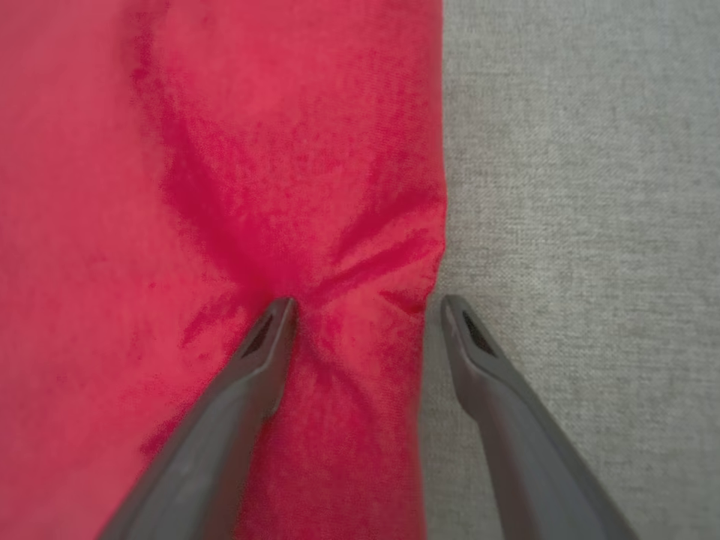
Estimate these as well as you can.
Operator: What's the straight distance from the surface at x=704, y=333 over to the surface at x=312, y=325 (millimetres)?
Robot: 105 mm.
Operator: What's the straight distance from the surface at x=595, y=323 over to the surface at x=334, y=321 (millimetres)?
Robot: 70 mm.
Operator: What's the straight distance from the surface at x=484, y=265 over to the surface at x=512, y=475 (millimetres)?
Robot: 57 mm.
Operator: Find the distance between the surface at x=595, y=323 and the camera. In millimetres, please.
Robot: 94 mm.
